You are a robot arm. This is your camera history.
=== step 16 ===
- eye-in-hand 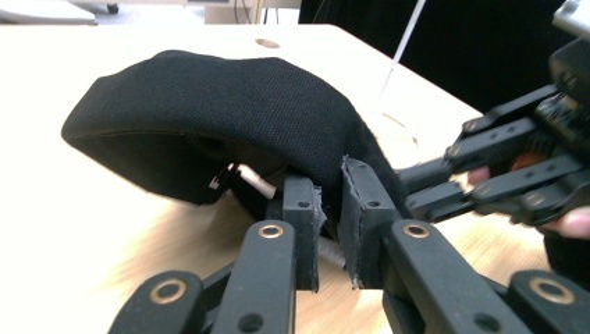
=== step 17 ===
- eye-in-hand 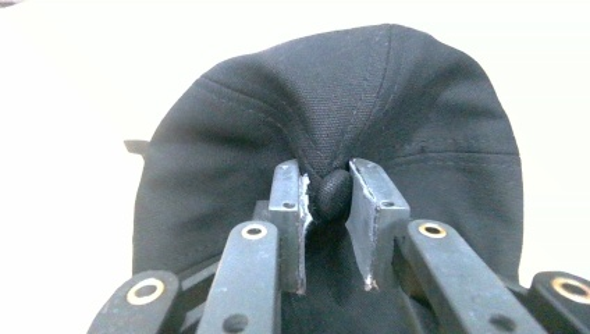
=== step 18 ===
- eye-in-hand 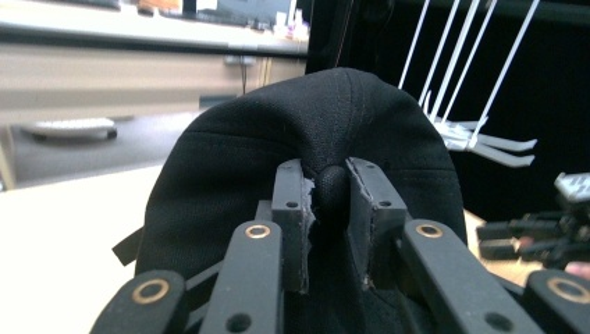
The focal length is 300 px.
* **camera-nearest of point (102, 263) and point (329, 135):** point (329, 135)
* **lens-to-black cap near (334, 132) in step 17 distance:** 99 millimeters
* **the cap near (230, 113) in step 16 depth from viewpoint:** 92 millimeters
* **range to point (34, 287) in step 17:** 169 millimeters
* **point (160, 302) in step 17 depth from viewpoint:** 53 millimeters
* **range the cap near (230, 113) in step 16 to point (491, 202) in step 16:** 145 millimeters
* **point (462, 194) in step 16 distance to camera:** 166 millimeters
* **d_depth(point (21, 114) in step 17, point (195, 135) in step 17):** 125 millimeters
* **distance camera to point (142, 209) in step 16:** 234 millimeters
